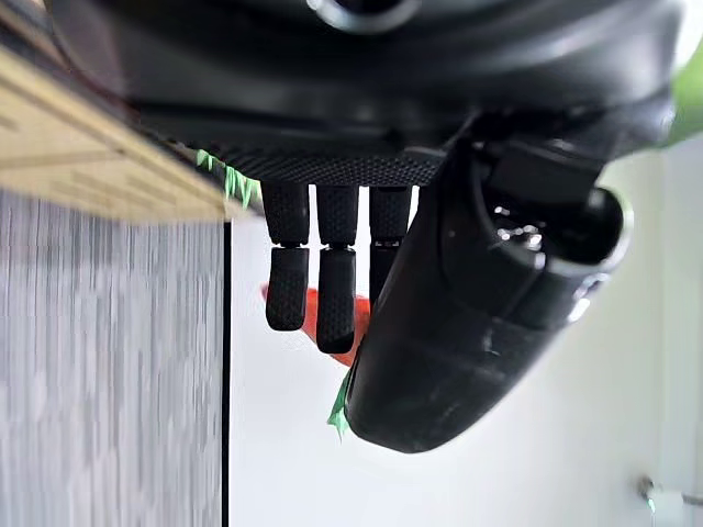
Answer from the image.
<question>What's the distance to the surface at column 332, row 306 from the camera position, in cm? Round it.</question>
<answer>Approximately 15 cm.</answer>
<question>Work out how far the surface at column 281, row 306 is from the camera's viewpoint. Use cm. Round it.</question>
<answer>Maybe 14 cm.</answer>
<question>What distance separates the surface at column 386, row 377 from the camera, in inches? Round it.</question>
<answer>3 in, roughly.</answer>
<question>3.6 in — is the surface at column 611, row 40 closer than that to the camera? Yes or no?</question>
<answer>yes</answer>
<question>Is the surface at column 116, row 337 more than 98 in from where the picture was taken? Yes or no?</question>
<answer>no</answer>
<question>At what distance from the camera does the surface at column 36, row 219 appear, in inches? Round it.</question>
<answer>I'd estimate 33 in.</answer>
